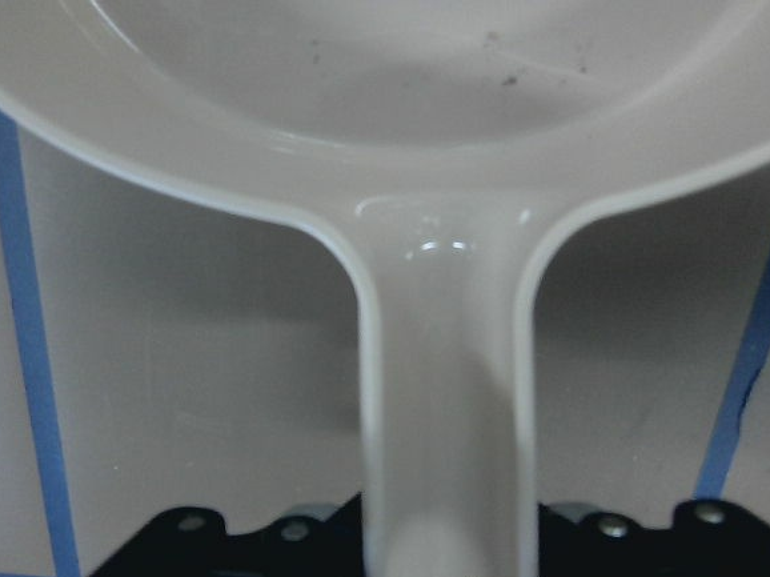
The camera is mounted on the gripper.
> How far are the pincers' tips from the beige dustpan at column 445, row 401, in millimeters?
20 mm
